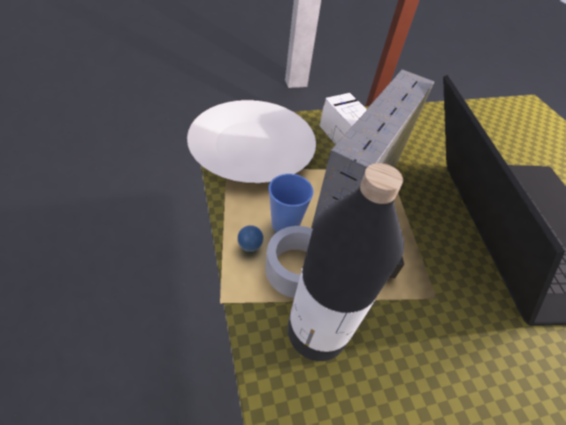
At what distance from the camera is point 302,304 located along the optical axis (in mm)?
418

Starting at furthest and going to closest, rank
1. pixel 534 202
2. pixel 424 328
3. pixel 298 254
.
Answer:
pixel 534 202 → pixel 298 254 → pixel 424 328

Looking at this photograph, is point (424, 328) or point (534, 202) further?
point (534, 202)

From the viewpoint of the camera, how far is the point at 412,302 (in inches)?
22.35

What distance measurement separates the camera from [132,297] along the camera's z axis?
58.28 inches

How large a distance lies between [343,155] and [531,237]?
253 mm

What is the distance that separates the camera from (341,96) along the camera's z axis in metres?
0.793

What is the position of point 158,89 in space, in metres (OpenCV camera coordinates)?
(-0.836, -0.824, 2.436)

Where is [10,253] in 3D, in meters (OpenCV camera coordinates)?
(-1.172, 0.177, 1.555)

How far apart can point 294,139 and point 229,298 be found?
39.0cm

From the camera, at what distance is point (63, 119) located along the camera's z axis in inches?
84.69

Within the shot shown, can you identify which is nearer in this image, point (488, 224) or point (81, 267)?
point (488, 224)

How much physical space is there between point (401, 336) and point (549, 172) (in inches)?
21.86

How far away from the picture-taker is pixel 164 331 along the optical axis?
1405mm

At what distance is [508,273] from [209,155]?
56.7 centimetres

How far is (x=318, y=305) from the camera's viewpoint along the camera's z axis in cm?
38.5

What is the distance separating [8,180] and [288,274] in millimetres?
1908

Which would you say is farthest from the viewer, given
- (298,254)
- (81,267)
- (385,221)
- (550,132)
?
(81,267)

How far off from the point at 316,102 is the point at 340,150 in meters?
2.149

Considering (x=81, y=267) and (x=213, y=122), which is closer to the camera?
(x=213, y=122)

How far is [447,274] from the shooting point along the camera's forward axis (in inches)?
23.95

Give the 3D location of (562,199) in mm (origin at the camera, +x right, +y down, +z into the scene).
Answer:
(571, -26, 738)

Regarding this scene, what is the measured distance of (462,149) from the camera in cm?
62.8
